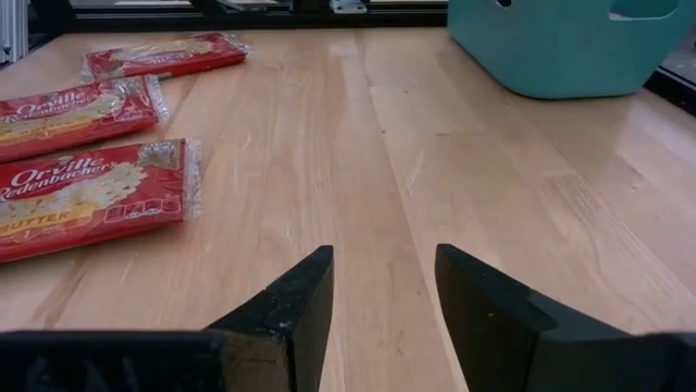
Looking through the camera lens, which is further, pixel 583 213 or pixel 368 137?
pixel 368 137

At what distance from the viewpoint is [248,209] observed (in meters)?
0.232

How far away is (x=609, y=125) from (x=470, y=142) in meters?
0.140

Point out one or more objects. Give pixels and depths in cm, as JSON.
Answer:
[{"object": "basket", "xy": [566, 44], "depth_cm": 30.8}]

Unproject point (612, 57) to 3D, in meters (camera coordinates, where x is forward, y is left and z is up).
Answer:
(0.317, -0.240, 0.128)

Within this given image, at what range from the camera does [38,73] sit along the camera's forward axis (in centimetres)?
39.5

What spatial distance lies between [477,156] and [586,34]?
0.150 meters

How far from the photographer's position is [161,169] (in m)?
0.241

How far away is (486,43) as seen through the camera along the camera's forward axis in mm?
379

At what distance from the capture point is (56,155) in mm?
275

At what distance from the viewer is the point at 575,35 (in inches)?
11.85

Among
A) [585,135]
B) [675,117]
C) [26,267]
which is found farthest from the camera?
[675,117]

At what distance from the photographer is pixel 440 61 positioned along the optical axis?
17.00 inches

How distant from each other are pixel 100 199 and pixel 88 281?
0.167ft

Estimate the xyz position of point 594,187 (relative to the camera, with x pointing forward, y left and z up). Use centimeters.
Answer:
(25.1, -17.6, 0.7)

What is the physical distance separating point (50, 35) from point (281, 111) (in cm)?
41.8

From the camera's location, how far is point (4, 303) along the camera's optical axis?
0.585 ft

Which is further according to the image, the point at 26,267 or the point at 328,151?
the point at 328,151
